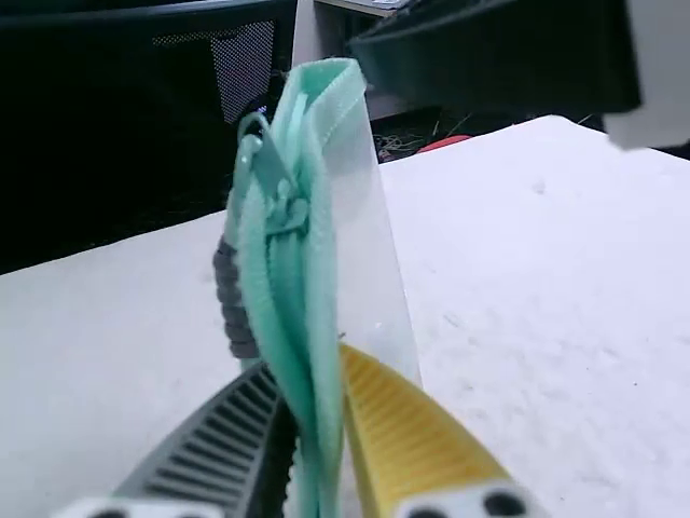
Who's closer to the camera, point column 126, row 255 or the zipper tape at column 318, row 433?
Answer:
The zipper tape at column 318, row 433.
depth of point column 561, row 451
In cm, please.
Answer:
About 28.1 cm.
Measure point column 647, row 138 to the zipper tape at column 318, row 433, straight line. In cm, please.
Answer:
About 8.8 cm.
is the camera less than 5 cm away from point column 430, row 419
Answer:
No.
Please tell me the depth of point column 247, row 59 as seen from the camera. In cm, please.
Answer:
About 66.3 cm.
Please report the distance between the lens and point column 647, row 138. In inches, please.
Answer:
About 3.3 in.
